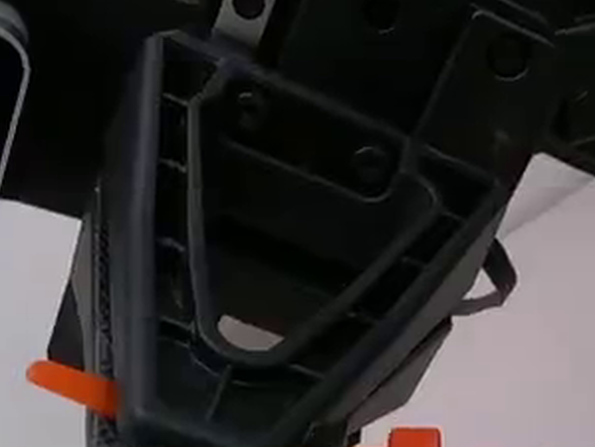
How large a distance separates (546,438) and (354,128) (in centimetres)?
52.6

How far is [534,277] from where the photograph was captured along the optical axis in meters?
0.803

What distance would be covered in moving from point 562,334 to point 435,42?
0.602 metres

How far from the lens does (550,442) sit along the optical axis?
584 mm

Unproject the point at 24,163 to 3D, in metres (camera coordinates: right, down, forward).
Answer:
(-0.056, -0.012, 0.174)

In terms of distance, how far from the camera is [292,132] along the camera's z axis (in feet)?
0.438

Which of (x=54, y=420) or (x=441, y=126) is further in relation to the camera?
(x=54, y=420)

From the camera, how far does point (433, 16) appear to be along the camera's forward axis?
0.143 metres

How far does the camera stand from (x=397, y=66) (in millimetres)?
146

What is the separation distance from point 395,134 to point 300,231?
0.078ft

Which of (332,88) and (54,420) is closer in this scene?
(332,88)

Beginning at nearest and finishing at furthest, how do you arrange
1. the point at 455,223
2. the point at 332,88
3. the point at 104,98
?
the point at 455,223 < the point at 332,88 < the point at 104,98

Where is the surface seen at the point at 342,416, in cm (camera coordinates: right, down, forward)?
(0.6, 2.4, 9.5)

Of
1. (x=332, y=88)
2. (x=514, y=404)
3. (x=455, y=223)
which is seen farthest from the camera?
(x=514, y=404)

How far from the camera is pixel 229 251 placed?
0.133m

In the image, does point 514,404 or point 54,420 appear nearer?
point 514,404

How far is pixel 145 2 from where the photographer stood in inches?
6.53

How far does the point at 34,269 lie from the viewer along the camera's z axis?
0.896 m

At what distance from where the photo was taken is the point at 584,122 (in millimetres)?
212

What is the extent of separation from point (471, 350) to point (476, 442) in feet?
0.445

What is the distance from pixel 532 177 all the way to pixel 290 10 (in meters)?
0.797

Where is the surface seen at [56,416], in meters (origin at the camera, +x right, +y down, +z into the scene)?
(-0.251, 0.204, 0.857)

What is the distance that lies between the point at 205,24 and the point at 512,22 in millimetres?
58
